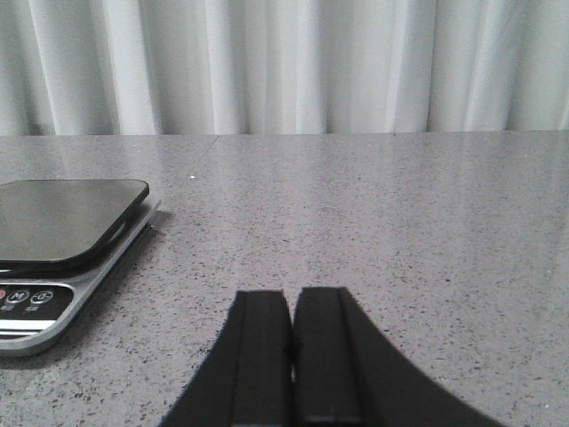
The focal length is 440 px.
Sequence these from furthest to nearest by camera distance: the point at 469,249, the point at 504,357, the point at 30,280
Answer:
the point at 469,249 > the point at 30,280 > the point at 504,357

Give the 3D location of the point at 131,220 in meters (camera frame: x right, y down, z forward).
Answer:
(-0.125, 0.014, 0.365)

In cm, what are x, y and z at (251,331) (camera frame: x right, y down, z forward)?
(-0.6, 2.6, 8.9)

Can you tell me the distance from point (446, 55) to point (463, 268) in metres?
0.46

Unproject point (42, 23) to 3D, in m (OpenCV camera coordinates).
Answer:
(-0.352, -0.264, 0.649)

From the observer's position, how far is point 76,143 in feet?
2.20

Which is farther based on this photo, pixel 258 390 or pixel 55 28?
pixel 55 28

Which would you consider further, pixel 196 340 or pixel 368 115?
pixel 368 115

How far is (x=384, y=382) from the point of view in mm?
70

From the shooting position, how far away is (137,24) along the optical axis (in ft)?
2.12

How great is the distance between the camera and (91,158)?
0.60 m

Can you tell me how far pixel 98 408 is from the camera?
0.699 ft

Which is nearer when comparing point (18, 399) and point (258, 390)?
point (258, 390)

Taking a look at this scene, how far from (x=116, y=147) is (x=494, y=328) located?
1.826ft

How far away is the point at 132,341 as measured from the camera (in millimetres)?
257

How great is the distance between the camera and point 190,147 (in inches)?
25.36

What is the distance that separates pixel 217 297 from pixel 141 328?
0.169ft

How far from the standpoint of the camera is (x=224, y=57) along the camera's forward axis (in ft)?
2.18

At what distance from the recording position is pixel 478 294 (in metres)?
0.29

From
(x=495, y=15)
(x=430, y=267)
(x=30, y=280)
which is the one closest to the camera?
(x=30, y=280)

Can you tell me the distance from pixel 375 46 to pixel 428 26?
8.0cm

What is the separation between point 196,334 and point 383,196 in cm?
26.3

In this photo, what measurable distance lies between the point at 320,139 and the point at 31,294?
1.576ft
